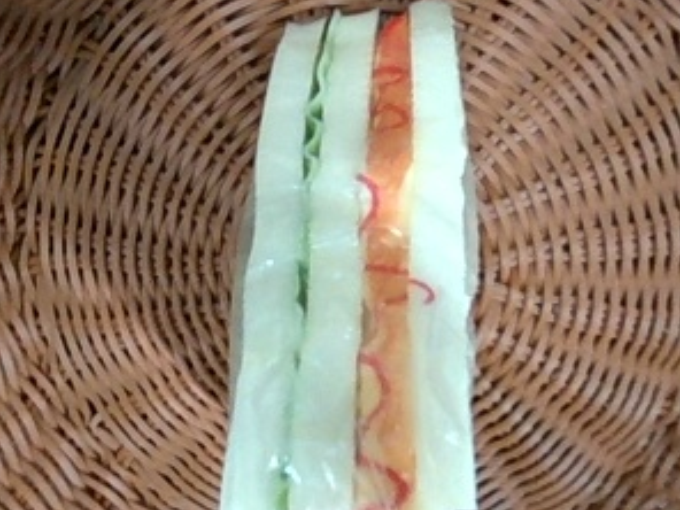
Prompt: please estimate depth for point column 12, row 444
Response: Around 10.8 inches

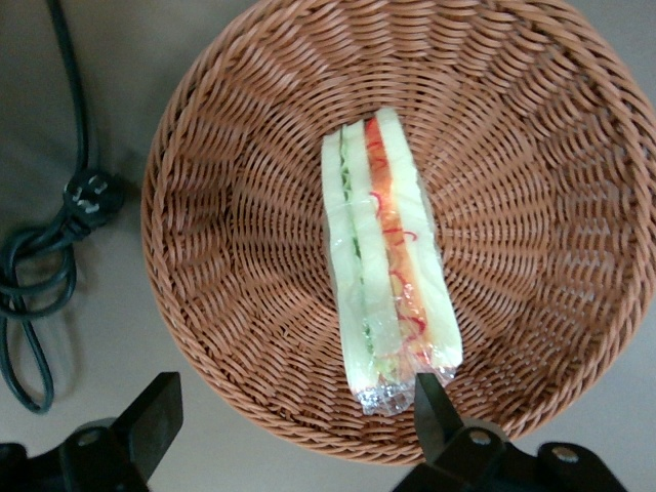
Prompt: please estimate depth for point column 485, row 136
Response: Around 9.6 inches

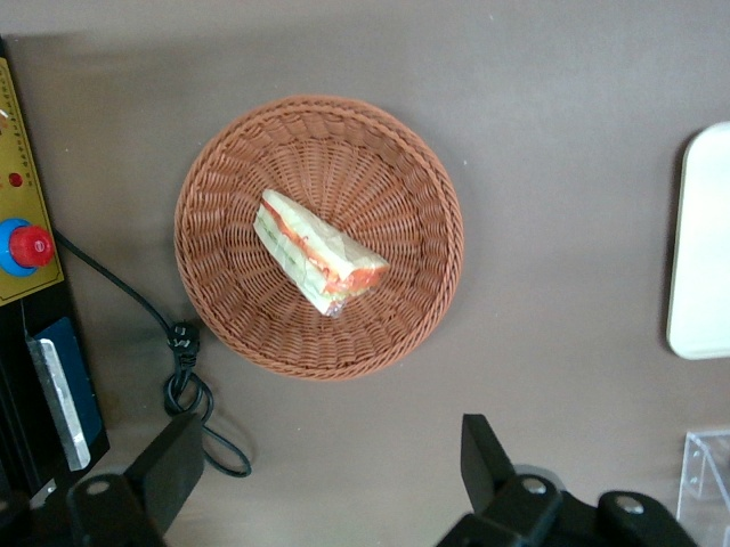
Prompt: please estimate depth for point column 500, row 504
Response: Around 3.9 inches

